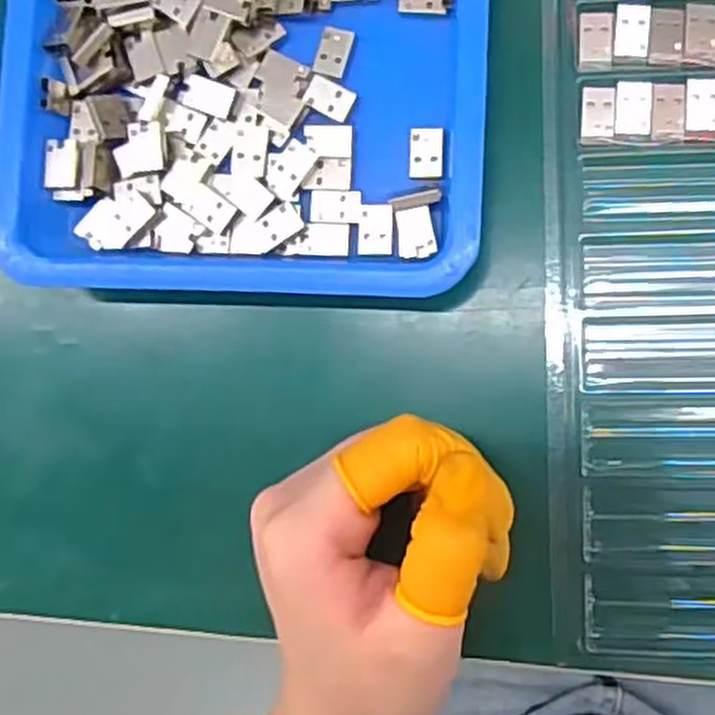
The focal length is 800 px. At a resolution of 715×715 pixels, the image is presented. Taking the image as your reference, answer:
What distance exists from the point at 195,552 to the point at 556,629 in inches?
5.18

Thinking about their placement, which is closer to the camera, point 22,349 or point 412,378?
point 412,378

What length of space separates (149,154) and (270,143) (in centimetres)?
4.4

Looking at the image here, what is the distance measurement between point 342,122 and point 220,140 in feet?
0.15

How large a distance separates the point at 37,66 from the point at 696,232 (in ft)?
0.81

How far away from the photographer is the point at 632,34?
267 millimetres

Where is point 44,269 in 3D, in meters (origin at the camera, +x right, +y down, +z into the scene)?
(-0.106, -0.031, 0.294)

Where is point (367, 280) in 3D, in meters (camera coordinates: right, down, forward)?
(0.004, -0.027, 0.281)

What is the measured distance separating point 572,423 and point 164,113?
0.19 meters

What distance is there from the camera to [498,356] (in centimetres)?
28.3

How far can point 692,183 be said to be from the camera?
267mm

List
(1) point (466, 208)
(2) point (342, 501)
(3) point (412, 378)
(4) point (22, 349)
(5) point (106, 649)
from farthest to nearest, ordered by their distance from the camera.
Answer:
1. (5) point (106, 649)
2. (4) point (22, 349)
3. (3) point (412, 378)
4. (1) point (466, 208)
5. (2) point (342, 501)

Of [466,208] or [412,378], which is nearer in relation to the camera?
[466,208]

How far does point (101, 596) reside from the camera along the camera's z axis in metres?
0.31

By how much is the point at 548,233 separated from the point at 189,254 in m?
0.13

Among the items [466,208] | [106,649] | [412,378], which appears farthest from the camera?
[106,649]

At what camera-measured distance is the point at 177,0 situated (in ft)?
0.97

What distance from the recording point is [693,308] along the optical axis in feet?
0.89

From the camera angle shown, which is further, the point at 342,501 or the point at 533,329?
the point at 533,329

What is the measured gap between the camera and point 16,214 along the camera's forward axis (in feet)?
0.98

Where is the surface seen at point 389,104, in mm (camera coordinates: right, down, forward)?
(13, -93, 288)

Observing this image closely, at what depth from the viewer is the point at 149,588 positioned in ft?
1.02

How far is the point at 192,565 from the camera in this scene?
306 mm
